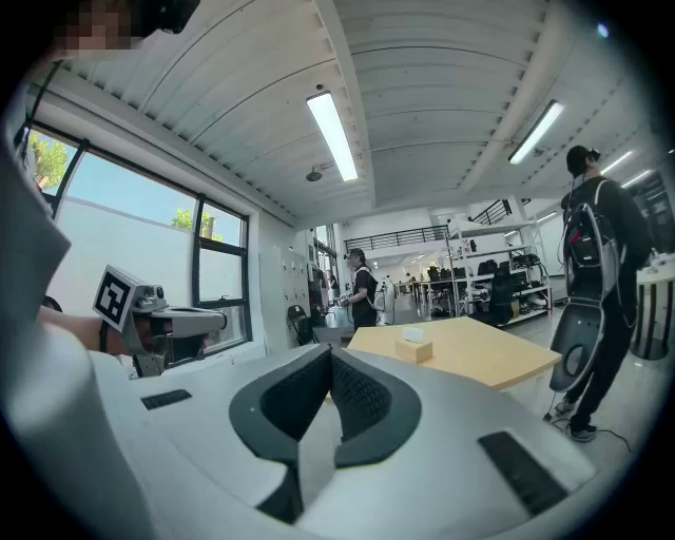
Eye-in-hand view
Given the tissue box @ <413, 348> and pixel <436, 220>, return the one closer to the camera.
the tissue box @ <413, 348>
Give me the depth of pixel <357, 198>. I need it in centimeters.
roughly 297.4cm
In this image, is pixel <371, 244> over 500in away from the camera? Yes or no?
no
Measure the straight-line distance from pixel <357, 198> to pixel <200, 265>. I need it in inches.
roughly 111.2in
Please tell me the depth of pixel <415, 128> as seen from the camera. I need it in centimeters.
roughly 137.1cm
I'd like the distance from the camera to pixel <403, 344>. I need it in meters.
roughly 0.730m
